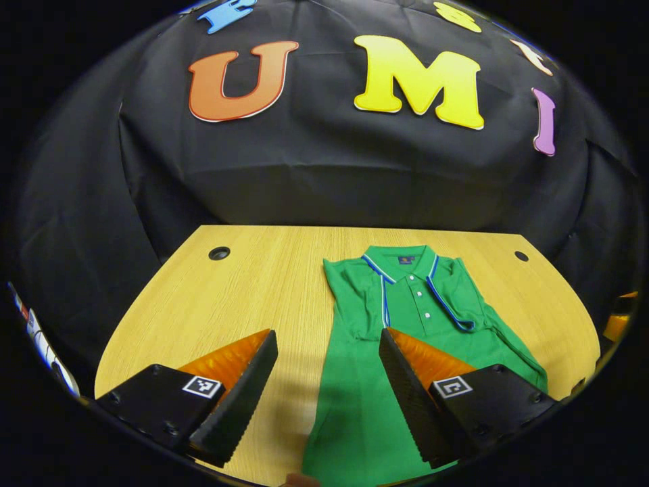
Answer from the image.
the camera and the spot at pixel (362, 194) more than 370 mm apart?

Yes

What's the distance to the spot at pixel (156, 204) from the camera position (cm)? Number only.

53.9

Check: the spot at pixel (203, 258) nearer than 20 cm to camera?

No

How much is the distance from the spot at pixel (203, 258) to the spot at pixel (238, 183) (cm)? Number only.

23.3

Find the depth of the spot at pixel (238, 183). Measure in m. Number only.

0.516

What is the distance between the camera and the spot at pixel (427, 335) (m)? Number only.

0.262

